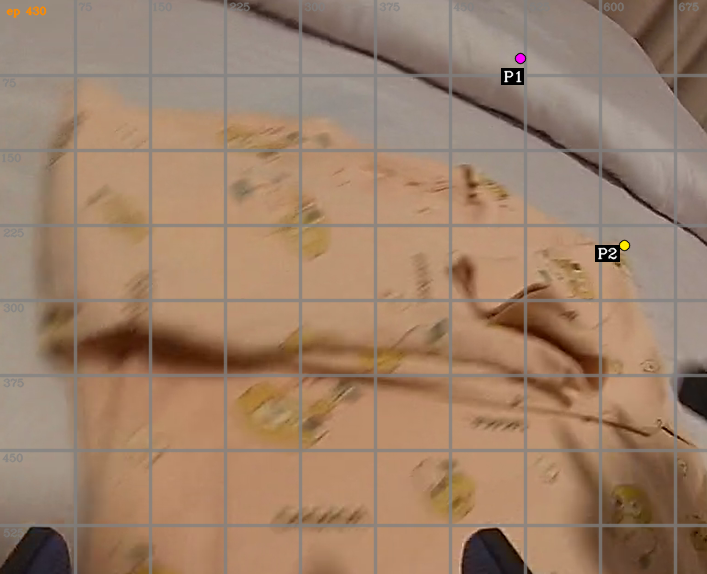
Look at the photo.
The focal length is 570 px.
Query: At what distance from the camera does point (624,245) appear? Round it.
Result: Estimated at 18in.
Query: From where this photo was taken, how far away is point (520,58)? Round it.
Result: It's about 18in away.
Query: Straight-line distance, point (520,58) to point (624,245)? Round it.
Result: I'd say 7in.
